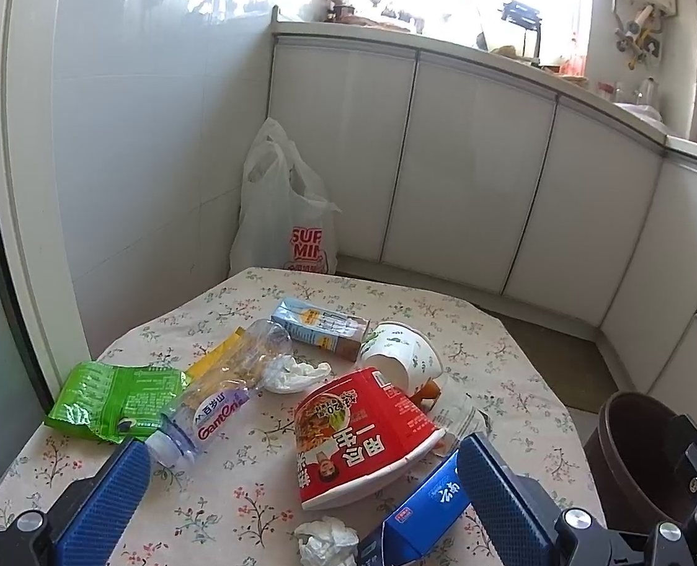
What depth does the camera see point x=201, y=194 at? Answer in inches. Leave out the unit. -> 31.8
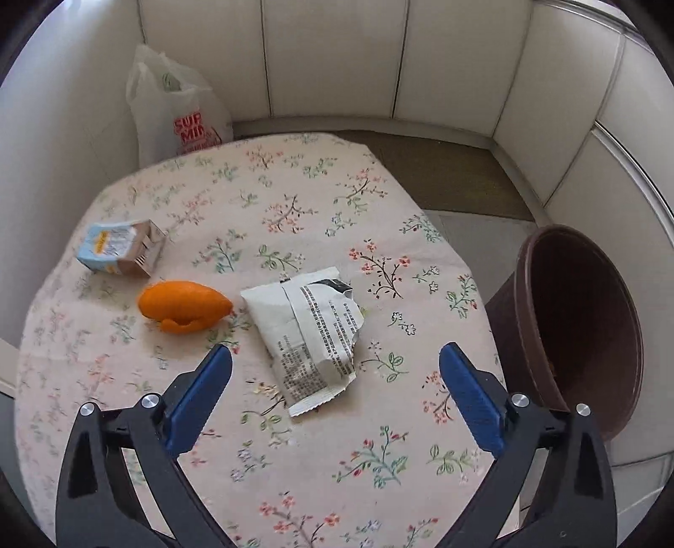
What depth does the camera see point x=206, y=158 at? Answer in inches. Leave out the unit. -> 12.5
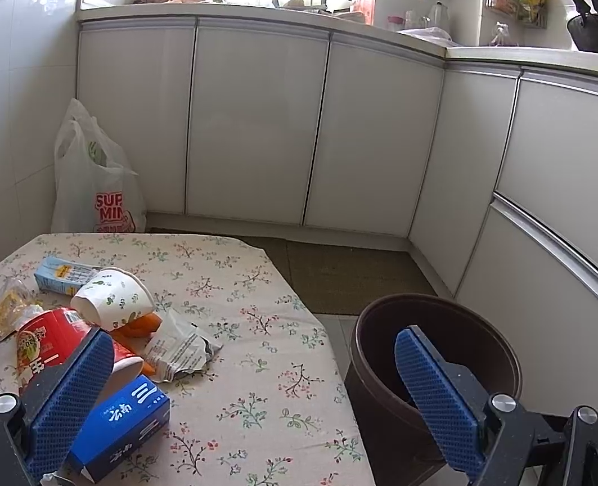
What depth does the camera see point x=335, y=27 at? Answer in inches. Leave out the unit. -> 35.6
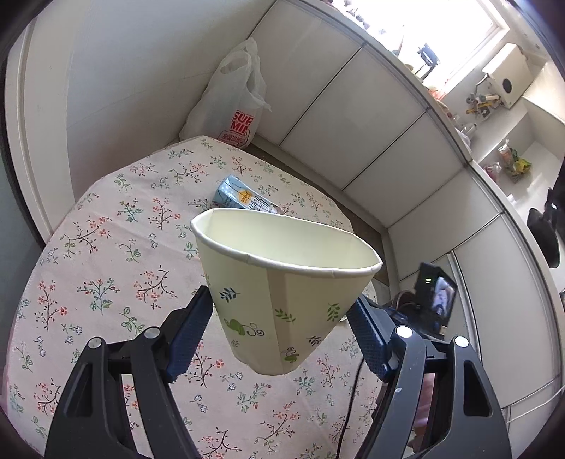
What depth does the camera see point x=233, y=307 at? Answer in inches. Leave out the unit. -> 3.4
